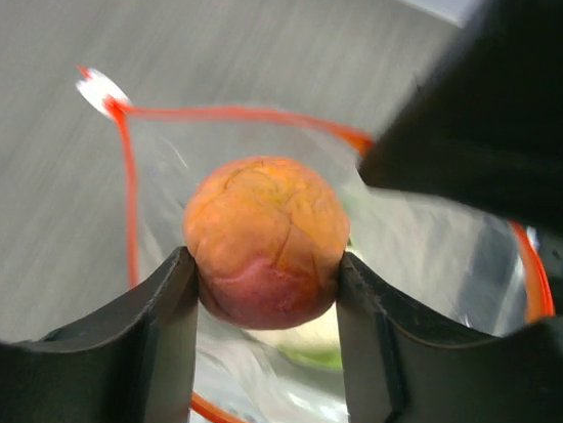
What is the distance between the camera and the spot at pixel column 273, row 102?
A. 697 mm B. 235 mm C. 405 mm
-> C
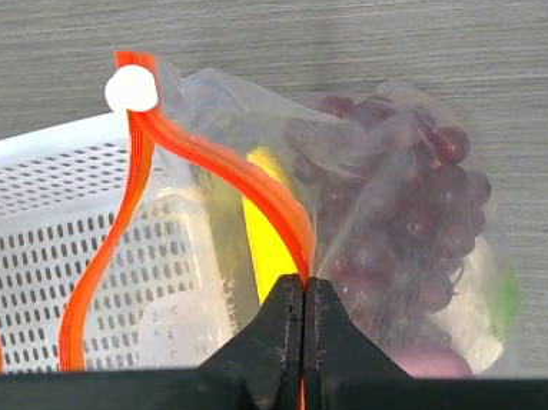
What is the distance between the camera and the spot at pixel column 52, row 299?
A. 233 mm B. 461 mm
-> B
